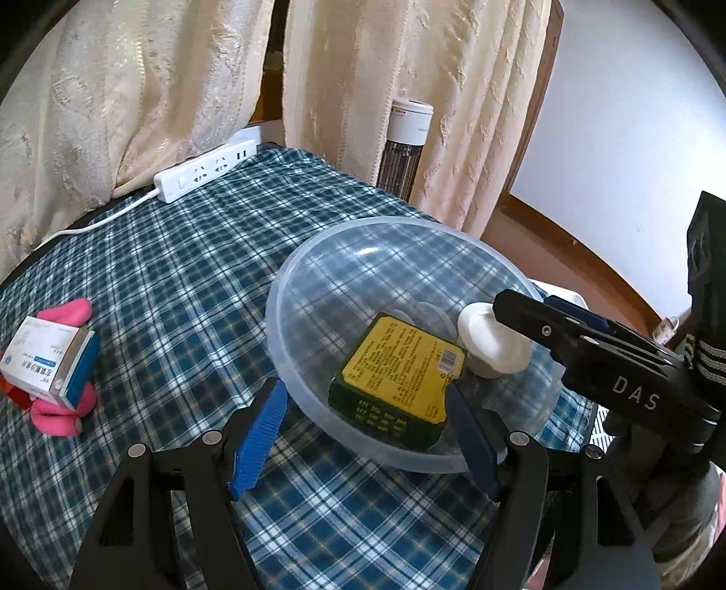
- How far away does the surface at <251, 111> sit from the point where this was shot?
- about 0.332 m
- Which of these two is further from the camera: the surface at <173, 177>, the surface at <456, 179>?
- the surface at <456, 179>
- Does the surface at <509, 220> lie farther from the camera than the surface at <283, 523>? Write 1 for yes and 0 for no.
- 1
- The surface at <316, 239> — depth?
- about 0.225 m
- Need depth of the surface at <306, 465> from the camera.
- about 0.141 m
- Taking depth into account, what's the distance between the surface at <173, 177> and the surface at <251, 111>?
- about 0.159 m
